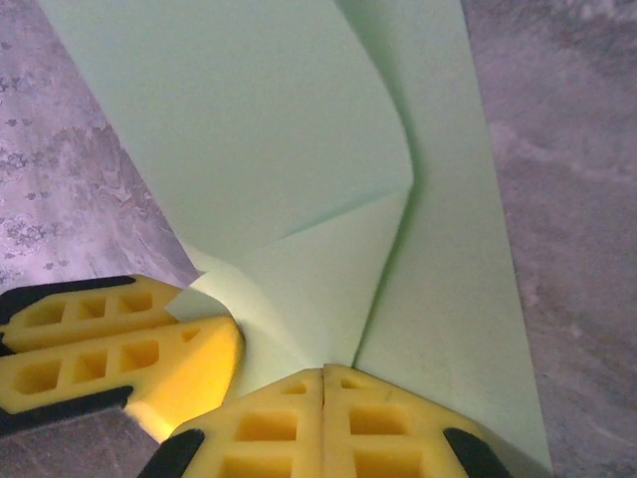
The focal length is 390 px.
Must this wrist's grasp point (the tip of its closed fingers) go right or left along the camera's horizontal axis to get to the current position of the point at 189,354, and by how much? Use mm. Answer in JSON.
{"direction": "left", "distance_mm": 37}

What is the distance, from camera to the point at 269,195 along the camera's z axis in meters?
0.099

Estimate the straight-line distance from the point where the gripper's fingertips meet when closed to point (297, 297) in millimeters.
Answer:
22

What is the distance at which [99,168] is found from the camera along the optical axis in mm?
249

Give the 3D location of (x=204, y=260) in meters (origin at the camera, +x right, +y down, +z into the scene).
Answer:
(-0.041, 0.007, 0.139)

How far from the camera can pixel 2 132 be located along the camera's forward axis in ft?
1.950

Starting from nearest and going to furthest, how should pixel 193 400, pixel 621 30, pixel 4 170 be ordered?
pixel 621 30 → pixel 193 400 → pixel 4 170

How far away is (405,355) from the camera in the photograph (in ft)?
0.249

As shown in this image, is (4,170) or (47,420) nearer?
(47,420)

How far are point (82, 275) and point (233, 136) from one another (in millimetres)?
404

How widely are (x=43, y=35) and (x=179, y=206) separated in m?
0.267

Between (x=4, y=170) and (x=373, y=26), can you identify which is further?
(x=4, y=170)

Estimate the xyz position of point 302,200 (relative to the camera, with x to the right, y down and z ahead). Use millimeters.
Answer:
(-4, -9, 89)

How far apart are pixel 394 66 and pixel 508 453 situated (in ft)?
0.216

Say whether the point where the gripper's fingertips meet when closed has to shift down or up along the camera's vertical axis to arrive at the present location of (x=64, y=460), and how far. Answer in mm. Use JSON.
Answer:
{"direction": "down", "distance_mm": 17}

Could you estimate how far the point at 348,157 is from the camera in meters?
0.075

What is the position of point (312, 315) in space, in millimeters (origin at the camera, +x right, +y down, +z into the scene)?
(-2, 19, 95)

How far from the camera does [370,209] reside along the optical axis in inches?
2.89

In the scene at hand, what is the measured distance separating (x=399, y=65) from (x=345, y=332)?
0.182ft

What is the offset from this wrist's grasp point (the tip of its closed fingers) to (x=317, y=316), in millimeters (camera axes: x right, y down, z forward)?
(-2, -17, 1)

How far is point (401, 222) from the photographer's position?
0.228ft

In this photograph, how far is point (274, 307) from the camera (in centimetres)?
10.7

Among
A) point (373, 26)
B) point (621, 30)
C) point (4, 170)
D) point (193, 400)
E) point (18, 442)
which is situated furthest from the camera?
point (4, 170)

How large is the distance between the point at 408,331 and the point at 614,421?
3.3cm

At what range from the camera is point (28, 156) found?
0.613m

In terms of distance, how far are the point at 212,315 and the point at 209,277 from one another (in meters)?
0.014

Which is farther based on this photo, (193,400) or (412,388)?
(193,400)
